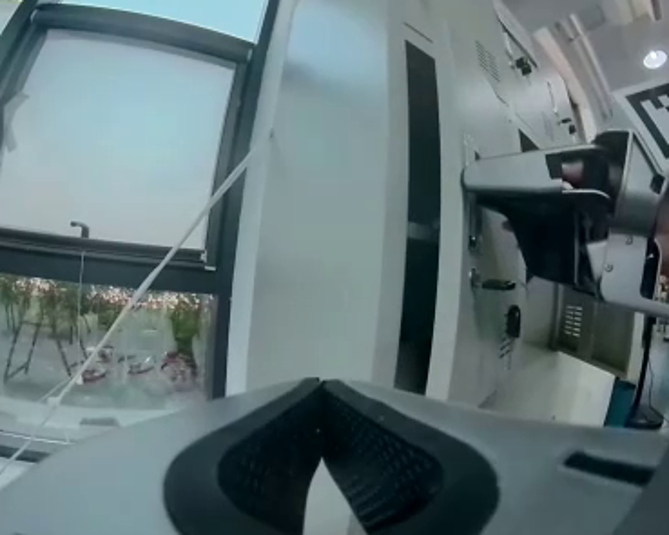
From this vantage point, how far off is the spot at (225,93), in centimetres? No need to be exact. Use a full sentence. The distance between the lens and the spot at (225,93) is 84 cm.
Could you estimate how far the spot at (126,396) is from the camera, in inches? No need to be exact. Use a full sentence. In this image, the depth of the spot at (126,396) is roughly 29 in.
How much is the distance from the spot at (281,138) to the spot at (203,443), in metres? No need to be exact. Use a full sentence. The straight-line distance between the spot at (281,138) and the spot at (203,443) is 0.57 m.
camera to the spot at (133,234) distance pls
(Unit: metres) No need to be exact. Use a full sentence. From the lens, the spot at (133,234) is about 0.71 m away.
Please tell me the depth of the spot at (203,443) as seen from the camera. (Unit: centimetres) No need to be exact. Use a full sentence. The estimated depth of the spot at (203,443) from the camera is 6 cm.
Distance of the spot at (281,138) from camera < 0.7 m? Yep.
